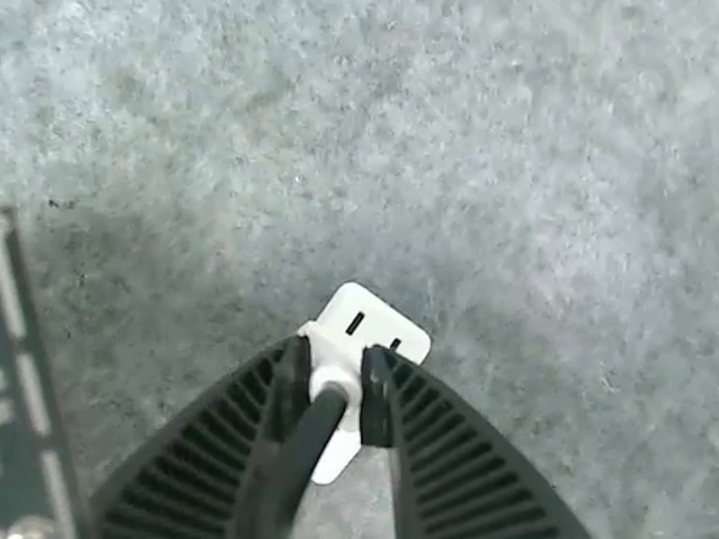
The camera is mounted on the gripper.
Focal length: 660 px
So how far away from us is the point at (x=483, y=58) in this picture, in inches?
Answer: 7.7 inches
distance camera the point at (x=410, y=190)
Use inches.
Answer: 7.6 inches
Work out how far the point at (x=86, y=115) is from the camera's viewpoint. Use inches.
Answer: 7.5 inches
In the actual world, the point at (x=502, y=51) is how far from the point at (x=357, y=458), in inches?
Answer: 5.0 inches
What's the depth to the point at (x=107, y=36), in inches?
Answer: 7.5 inches
